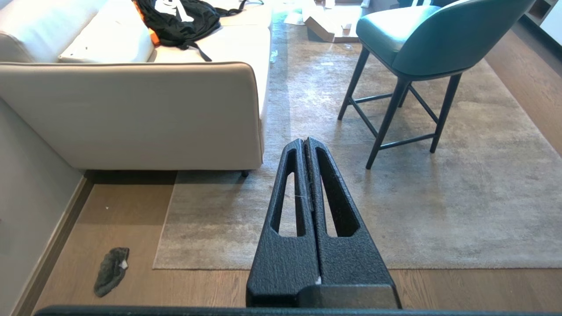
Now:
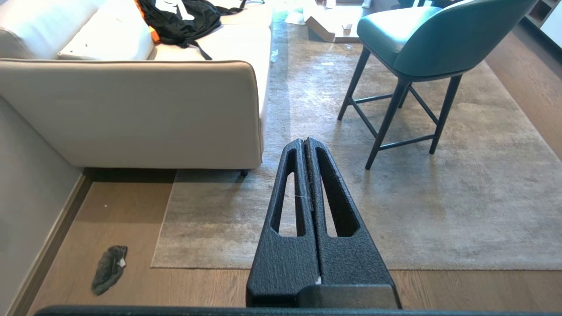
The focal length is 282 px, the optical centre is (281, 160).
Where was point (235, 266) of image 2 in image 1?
[237, 266]
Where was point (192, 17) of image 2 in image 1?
[191, 19]
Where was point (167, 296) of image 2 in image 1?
[170, 297]
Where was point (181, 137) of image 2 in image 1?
[182, 139]
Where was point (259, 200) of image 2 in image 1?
[260, 200]
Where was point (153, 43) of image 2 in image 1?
[153, 45]
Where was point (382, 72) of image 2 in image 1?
[382, 72]
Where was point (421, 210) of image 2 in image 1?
[422, 209]
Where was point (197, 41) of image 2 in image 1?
[197, 43]
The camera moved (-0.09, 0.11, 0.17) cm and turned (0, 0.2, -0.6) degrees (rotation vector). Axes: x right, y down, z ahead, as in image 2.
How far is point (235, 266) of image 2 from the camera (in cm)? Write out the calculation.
In image 1: (237, 266)
Lens distortion: small
Corrected for the turn = (237, 266) rotated by (0, -0.2, 0.6) degrees = (235, 266)
Shift in x = 235 - 235 = 0 px, too small to triangulate
Estimated depth ≈ 112.2 cm
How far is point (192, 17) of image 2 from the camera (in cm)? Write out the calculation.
In image 1: (191, 19)
Lens distortion: small
Corrected for the turn = (191, 19) rotated by (0, -0.2, 0.6) degrees = (191, 18)
Shift in x = 191 - 192 = -1 px, too small to triangulate
Estimated depth ≈ 142.2 cm
